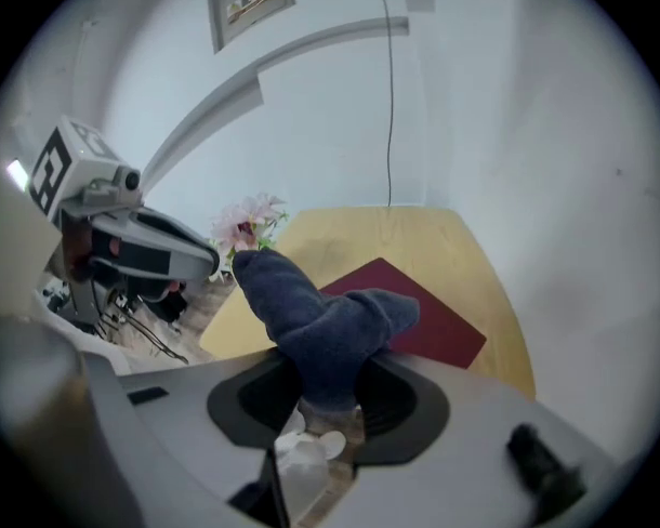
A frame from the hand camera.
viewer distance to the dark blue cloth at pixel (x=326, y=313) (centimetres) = 9.2
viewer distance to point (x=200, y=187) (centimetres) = 103.5
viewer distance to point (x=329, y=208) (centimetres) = 65.1
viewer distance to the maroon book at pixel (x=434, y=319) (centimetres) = 19.7
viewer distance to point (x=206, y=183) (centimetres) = 99.5
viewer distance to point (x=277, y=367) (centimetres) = 6.9
